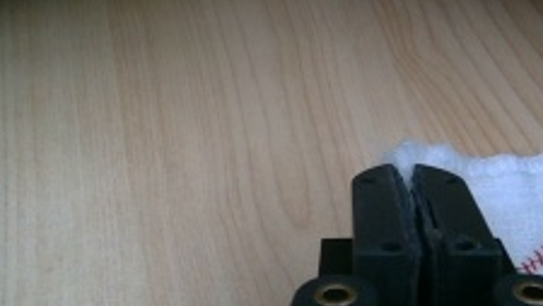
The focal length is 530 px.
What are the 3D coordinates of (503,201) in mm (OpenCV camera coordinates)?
(71, 15, 151)

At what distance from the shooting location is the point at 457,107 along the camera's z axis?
6.80 inches

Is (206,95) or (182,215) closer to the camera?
(182,215)

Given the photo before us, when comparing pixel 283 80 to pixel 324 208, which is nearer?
pixel 324 208

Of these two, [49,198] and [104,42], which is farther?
[104,42]

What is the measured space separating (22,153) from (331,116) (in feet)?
0.292

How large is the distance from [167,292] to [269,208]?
35 mm

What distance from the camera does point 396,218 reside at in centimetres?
8.4

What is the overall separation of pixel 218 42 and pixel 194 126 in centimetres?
3.5

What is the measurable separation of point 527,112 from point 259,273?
108mm

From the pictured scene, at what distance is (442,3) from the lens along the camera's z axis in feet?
0.654

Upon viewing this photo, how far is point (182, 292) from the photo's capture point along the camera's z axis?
13.8cm

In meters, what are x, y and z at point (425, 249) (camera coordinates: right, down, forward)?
(0.025, 0.016, 0.083)

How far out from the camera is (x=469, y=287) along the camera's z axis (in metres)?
0.072

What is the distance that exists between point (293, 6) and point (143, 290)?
0.112 metres

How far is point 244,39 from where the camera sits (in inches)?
7.27

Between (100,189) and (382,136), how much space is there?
0.276 ft

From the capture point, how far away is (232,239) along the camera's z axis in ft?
0.479

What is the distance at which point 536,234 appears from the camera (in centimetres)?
14.3

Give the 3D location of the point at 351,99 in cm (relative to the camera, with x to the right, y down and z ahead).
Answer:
(2.7, -1.8, 17.3)

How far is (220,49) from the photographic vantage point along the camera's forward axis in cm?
18.2
